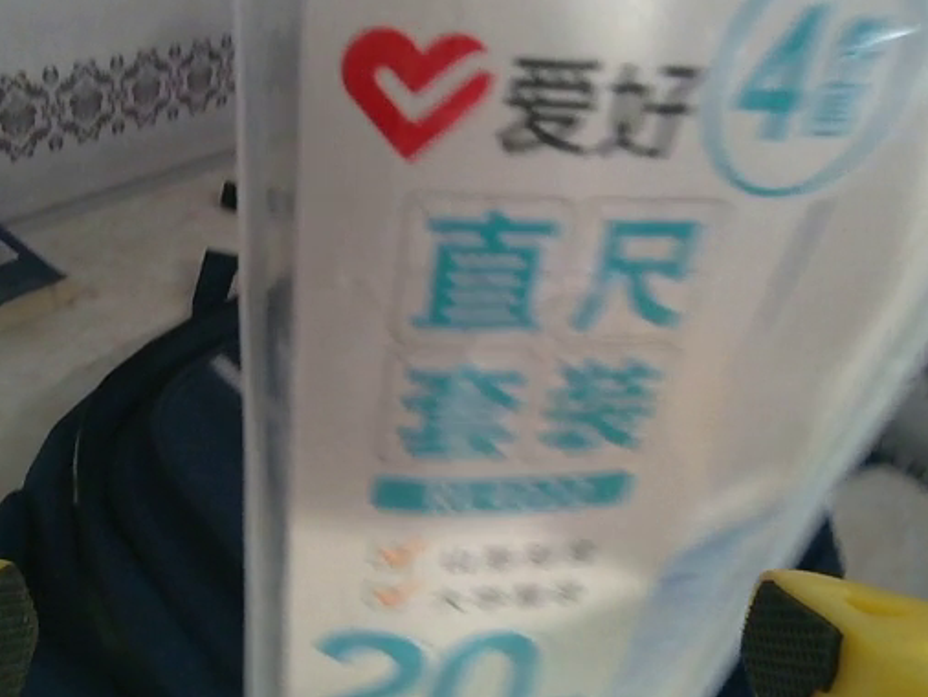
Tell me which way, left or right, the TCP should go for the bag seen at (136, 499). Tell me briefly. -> Should be left.
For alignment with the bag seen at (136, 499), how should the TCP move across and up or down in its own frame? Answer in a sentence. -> Move the gripper 4.4 inches left and 5.3 inches down.
